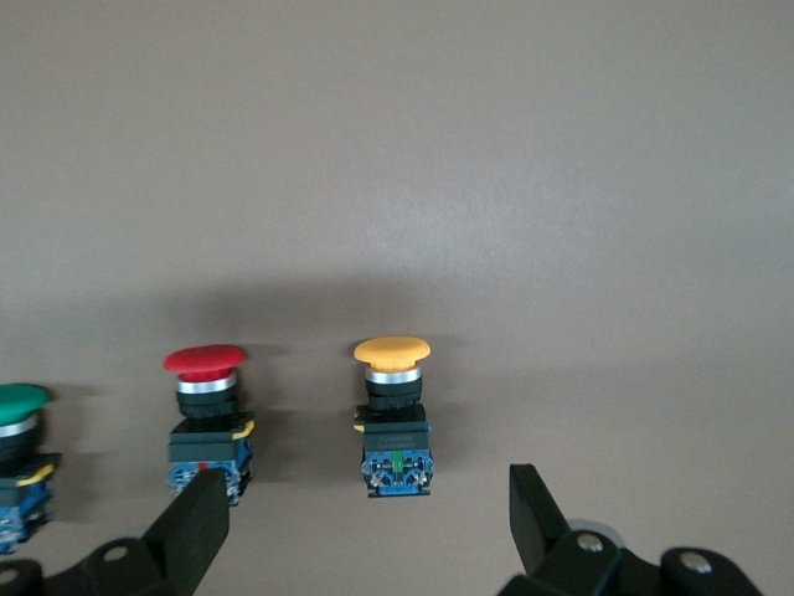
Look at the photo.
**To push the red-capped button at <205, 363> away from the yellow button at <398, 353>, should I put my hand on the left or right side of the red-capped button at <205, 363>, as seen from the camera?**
right

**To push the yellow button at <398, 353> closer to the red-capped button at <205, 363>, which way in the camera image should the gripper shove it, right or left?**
left

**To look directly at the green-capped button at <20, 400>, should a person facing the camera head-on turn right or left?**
right

